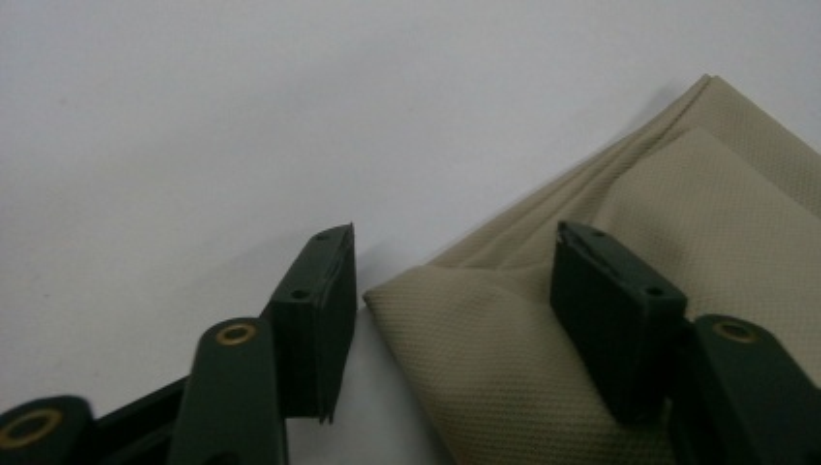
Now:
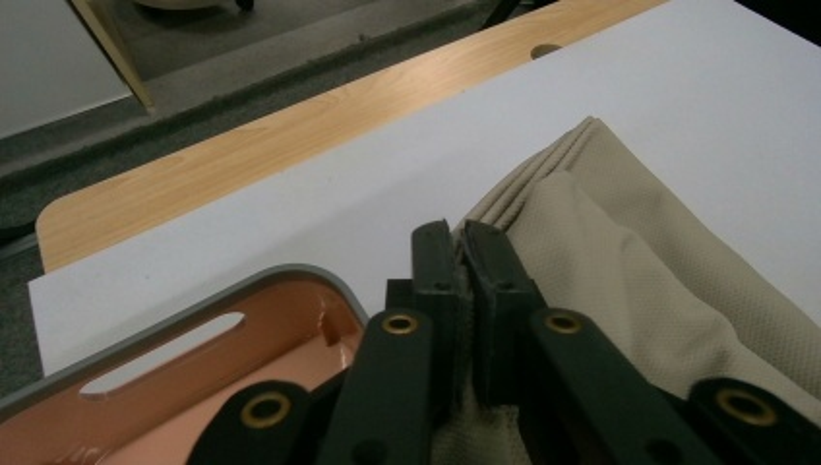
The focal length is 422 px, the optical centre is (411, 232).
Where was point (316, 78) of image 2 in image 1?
out of view
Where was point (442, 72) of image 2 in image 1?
out of view
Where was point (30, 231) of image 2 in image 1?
out of view
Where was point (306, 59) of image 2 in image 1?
out of view
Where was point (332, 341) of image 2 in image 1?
out of view
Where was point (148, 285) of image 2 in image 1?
out of view
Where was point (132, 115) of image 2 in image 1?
out of view
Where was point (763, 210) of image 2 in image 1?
out of view
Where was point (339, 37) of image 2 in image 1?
out of view
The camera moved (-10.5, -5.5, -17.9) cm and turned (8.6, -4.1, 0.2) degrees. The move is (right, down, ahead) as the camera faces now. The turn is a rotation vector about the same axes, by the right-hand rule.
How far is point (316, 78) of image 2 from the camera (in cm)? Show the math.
In image 1: out of view, so can't triangulate
Depth by eye ≈ 136.3 cm
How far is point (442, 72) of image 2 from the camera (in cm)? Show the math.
In image 1: out of view, so can't triangulate
Depth by eye ≈ 47.8 cm
